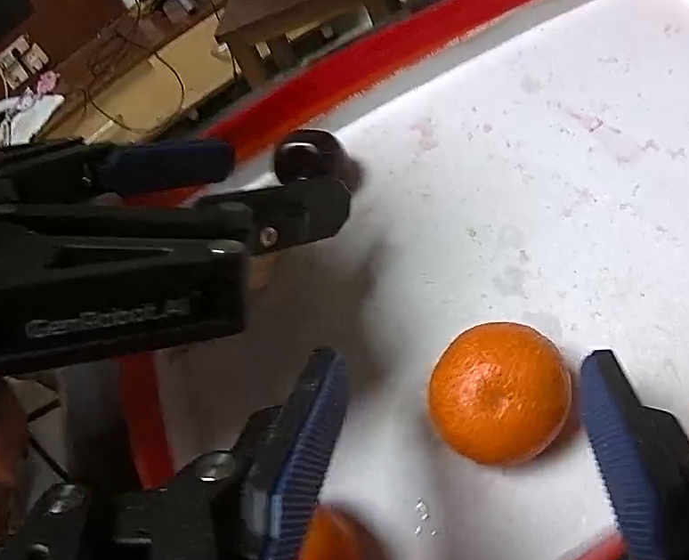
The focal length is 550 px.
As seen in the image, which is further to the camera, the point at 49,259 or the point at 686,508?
the point at 49,259

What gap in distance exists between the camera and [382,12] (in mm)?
982

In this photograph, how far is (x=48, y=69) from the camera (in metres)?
1.723

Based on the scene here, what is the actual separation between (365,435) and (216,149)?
0.124 metres

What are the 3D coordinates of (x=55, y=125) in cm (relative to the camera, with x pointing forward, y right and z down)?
(148.2, -91.7, -43.4)

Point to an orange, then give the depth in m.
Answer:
(500, 392), 0.122 m

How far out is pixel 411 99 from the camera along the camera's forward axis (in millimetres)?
234

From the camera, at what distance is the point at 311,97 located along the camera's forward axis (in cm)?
23.0

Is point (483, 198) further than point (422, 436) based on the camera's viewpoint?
Yes

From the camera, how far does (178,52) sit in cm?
147.1

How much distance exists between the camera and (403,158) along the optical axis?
216mm

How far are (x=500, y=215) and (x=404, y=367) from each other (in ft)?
0.205

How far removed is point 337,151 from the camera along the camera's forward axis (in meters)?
0.214

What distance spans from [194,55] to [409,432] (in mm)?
1582

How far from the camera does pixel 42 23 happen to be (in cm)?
160.2

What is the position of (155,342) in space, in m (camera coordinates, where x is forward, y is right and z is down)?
(0.109, -0.040, 0.013)

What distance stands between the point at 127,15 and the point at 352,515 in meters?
2.013

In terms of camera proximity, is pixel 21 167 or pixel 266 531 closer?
pixel 266 531
